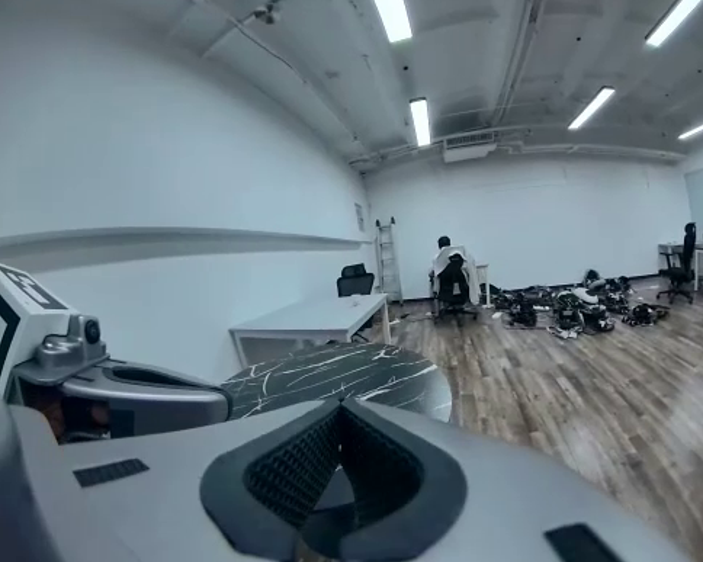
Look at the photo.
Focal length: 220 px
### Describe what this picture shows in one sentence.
A wide-angle view past a grey gripper with dark textured fingers shows a white-walled room with a dark marble-patterned round table, a white desk, office chairs, a ladder and a pile of mostly black gear on a wood-look floor.

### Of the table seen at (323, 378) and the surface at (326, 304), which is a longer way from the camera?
the surface at (326, 304)

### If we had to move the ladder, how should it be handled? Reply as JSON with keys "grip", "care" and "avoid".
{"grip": "hold both side rails firmly", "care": "fold it closed if it folds, and keep it balanced while moving", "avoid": "swinging it into the wall or nearby furniture"}

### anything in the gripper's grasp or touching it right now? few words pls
Nothing, it's empty

